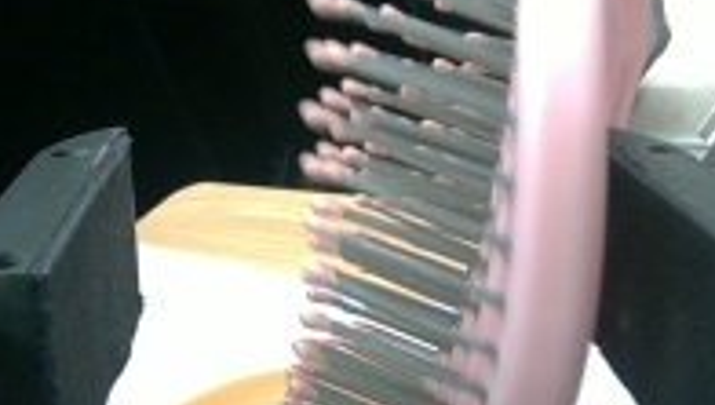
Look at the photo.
What's the range from the camera to point <713, 403>? Reply in plain English. Answer: 3.2 inches from the camera.
Farther one, point <20, 384> or point <1, 12>? Reply in plain English. Answer: My answer is point <1, 12>.
Which one is closer up, point <647, 129> or point <176, 93>? Reply in plain English. Answer: Point <176, 93> is nearer the lens.
Could you work out the distance between point <1, 12> and point <713, 403>? Reply in plain English. Answer: Approximately 48.9 inches.
